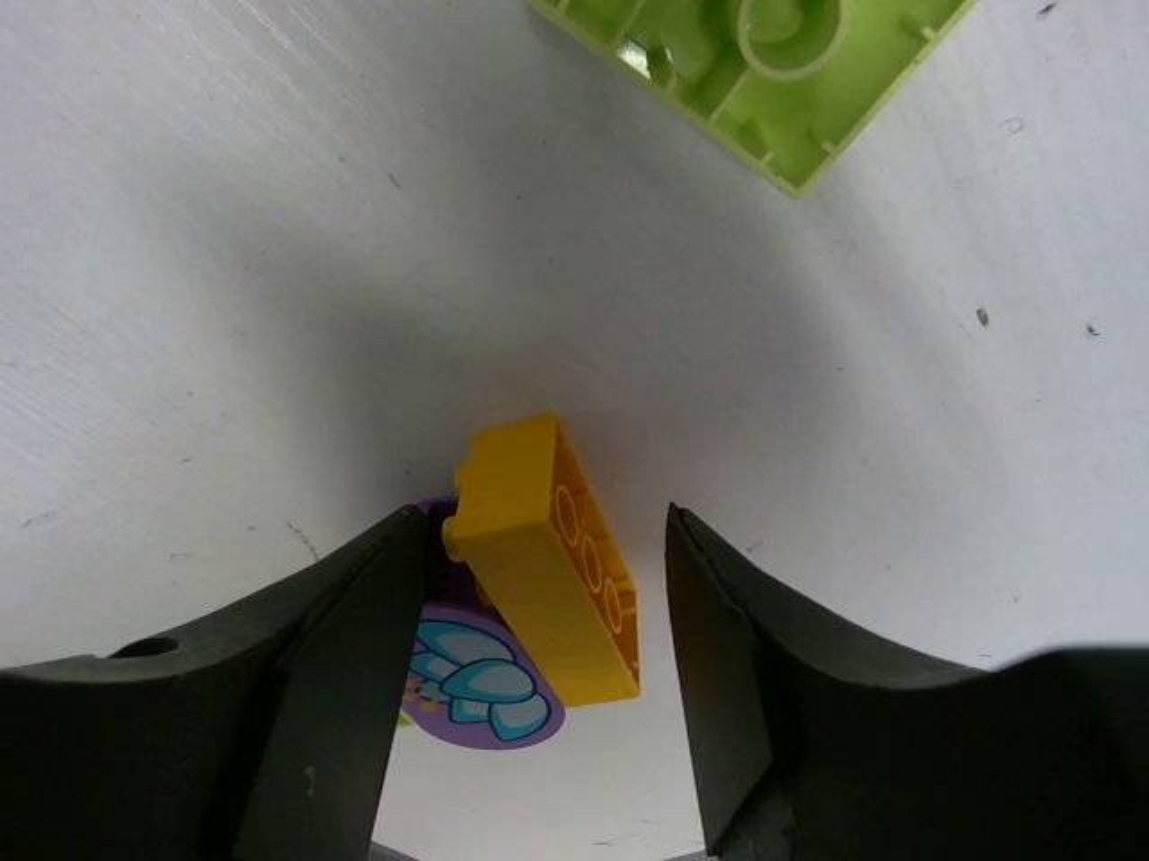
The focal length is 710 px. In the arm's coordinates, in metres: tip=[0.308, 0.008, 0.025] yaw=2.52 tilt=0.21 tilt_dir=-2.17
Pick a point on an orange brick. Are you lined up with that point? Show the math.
Orange brick: at (543, 558)
Where the gripper would land: (545, 519)
Gap right in the picture ~ 0.000 m
Gap up in the picture ~ 0.006 m, after correcting for the viewing angle (in raw pixels, the point is below the landing spot)
Picture right, in the arm's axes = (cos(yaw), sin(yaw)) = (cos(2.52), sin(2.52)) = (-0.813, 0.582)
Picture up, in the arm's axes = (-sin(yaw), cos(yaw)) = (-0.582, -0.813)
Move = gap right * picture right + gap up * picture up = 0.000 * (-0.813, 0.582) + 0.006 * (-0.582, -0.813) = (-0.003, -0.005) m
Target = tip + move = (0.308, 0.008) + (-0.003, -0.005) = (0.305, 0.003) m
Length of the move = sqrt((-0.003)**2 + (-0.005)**2) = 0.006 m
Lined up (within 0.02 m)? 0.006 < 0.02, so yes
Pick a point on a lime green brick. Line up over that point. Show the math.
Lime green brick: at (772, 74)
Where the gripper would land: (545, 519)
Gap right in the picture ~ 0.030 m
Gap up in the picture ~ 0.088 m
Picture right, in the arm's axes = (cos(yaw), sin(yaw)) = (cos(2.52), sin(2.52)) = (-0.813, 0.582)
Picture up, in the arm's axes = (-sin(yaw), cos(yaw)) = (-0.582, -0.813)
Move = gap right * picture right + gap up * picture up = 0.030 * (-0.813, 0.582) + 0.088 * (-0.582, -0.813) = (-0.076, -0.054) m
Target = tip + move = (0.308, 0.008) + (-0.076, -0.054) = (0.232, -0.046) m
Length of the move = sqrt((-0.076)**2 + (-0.054)**2) = 0.093 m
Already lined up (within 0.02 m)? 0.093 >= 0.02, so no
